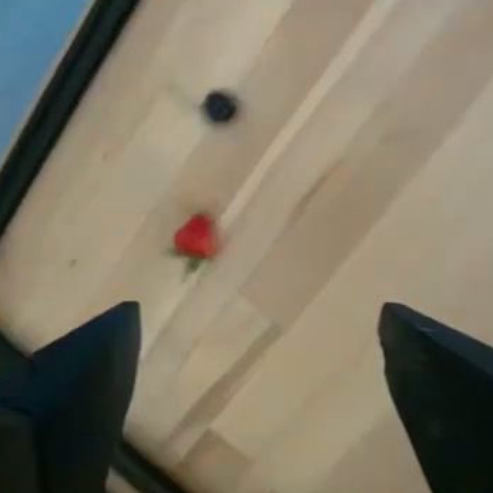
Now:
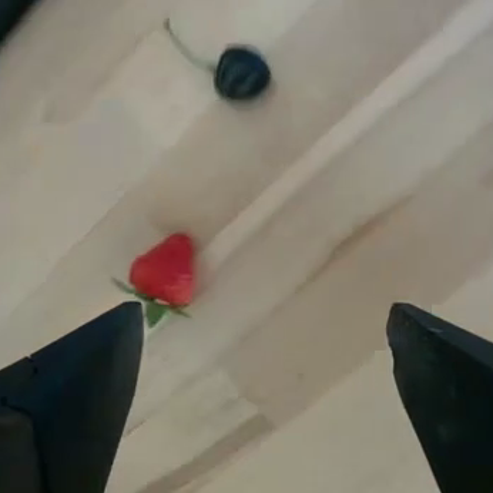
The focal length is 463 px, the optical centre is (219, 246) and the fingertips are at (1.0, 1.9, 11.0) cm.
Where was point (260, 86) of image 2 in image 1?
[231, 113]
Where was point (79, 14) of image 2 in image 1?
[114, 92]
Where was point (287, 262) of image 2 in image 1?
[271, 218]
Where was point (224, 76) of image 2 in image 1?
[210, 110]
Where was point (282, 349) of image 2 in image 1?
[279, 276]
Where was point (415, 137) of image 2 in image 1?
[334, 124]
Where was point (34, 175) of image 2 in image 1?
[102, 195]
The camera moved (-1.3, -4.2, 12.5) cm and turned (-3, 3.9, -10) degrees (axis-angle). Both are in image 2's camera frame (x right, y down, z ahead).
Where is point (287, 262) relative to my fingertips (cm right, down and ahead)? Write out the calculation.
In image 1: (271, 218)
Lens distortion: small
With the camera's turn undone = (271, 218) rotated by (3, -3.9, 10) degrees = (246, 201)
Disparity in y = 201 - 262 = -61 px
Pixels from centre = 201 - 246 = -45 px
Depth = (focal length * move down - pixels from centre * move ahead) / disparity = (463 * (-4.2) - (-45) * 12.5) / (-61) = (-1944.6 - (-562.5)) / (-61) = -1382.1 / (-61) = 22.7 cm
Right of the camera = (x - centre x) * depth / focal length = (287 - 219) * 22.7 / 463 = 3.3 cm
Down from the camera = (y - centre y) * depth / focal length = (262 - 246) * 22.7 / 463 = 0.8 cm
Offset = (right, down, depth) - fingertips = (3.3, 0.8, 22.7) - (1.0, 1.9, 11.0) = (2.3, -1.1, 11.7) cm
Between the fingers? no
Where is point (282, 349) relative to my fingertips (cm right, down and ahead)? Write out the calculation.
In image 1: (279, 276)
Lens distortion: small
With the camera's turn undone = (279, 276) rotated by (3, -3.9, 10) degrees = (243, 259)
Disparity in y = 259 - 349 = -90 px
Pixels from centre = 259 - 246 = 13 px
Depth = (focal length * move down - pixels from centre * move ahead) / disparity = (463 * (-4.2) - 13 * 12.5) / (-90) = (-1944.6 - 162.5) / (-90) = -2107.1 / (-90) = 23.4 cm
Right of the camera = (x - centre x) * depth / focal length = (282 - 219) * 23.4 / 463 = 3.2 cm
Down from the camera = (y - centre y) * depth / focal length = (349 - 246) * 23.4 / 463 = 5.2 cm
Offset = (right, down, depth) - fingertips = (3.2, 5.2, 23.4) - (1.0, 1.9, 11.0) = (2.2, 3.3, 12.4) cm
Between the fingers? no
